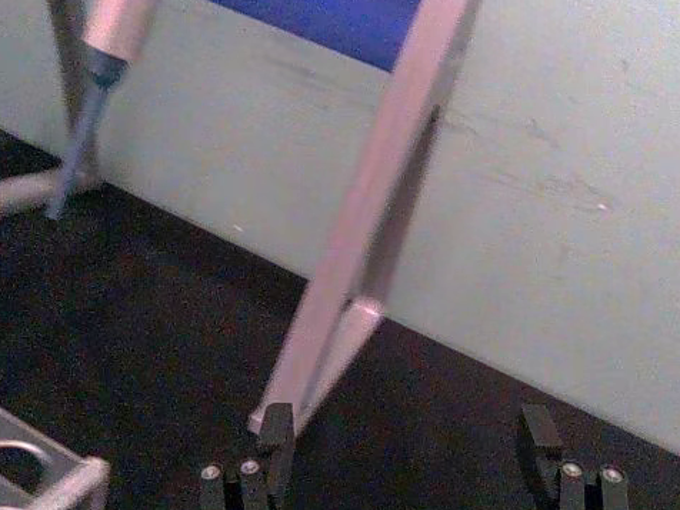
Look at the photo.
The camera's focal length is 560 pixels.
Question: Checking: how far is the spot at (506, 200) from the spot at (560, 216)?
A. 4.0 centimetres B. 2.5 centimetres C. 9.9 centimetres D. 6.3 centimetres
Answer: A.

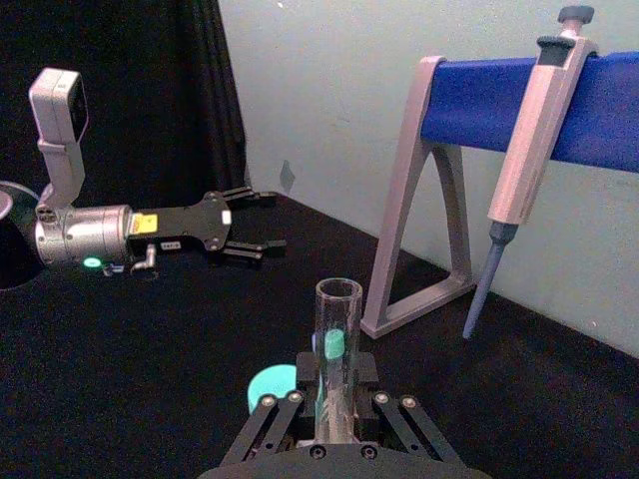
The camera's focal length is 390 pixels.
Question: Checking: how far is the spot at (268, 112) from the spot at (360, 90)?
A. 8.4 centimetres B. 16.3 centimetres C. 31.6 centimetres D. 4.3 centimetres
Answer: C.

